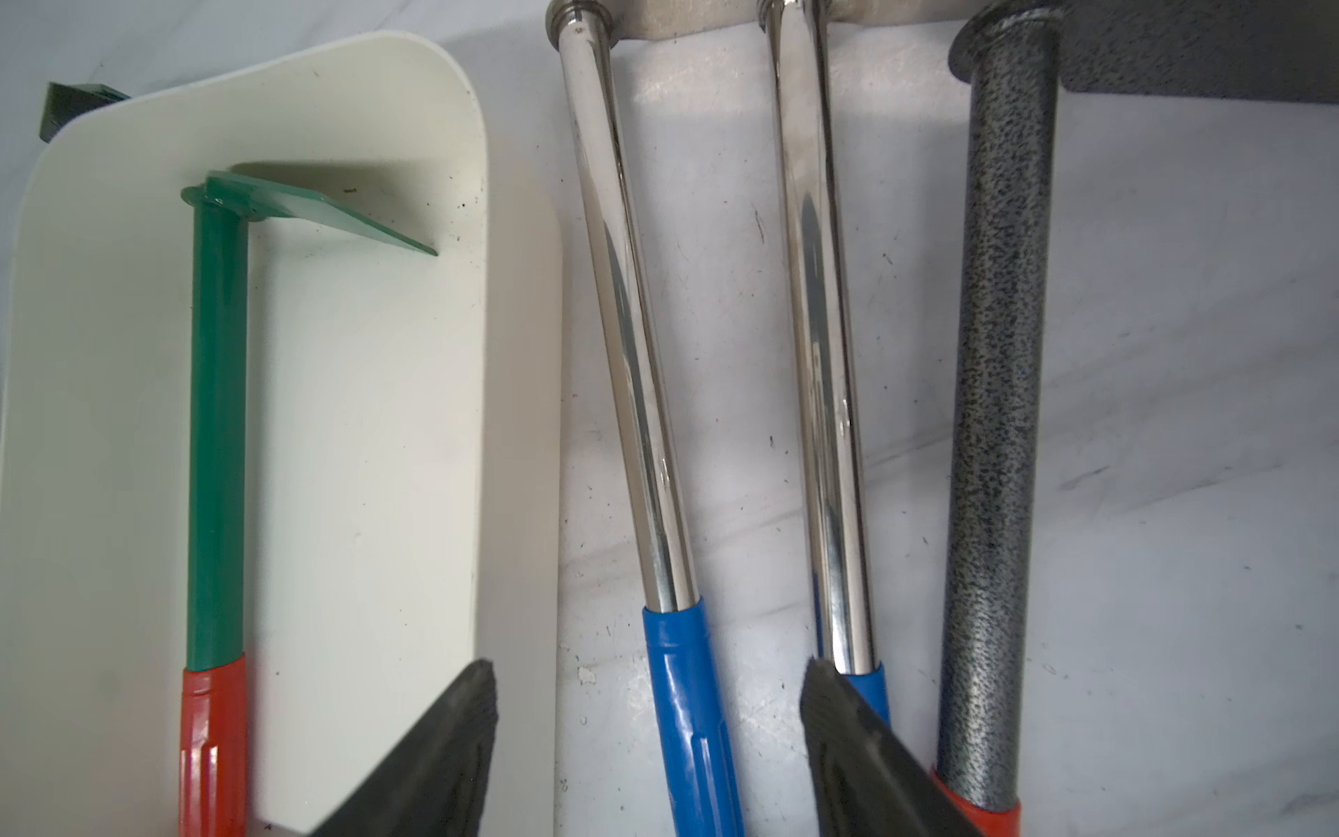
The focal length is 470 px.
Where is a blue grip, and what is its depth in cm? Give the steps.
Position in the image: (694, 736)
Opposite edges: (659, 728), (724, 717)
Apparent size = √((724 − 659)² + (728 − 717)²) = 66 px
True size ≈ 2.5 cm
Distance = focal length × true size / apparent size = 470 × 2.5 / 66 = 17.8 cm
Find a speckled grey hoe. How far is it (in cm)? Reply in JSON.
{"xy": [1006, 44], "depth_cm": 14.4}
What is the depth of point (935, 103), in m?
0.183
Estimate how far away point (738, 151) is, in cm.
20.4
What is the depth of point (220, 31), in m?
0.301
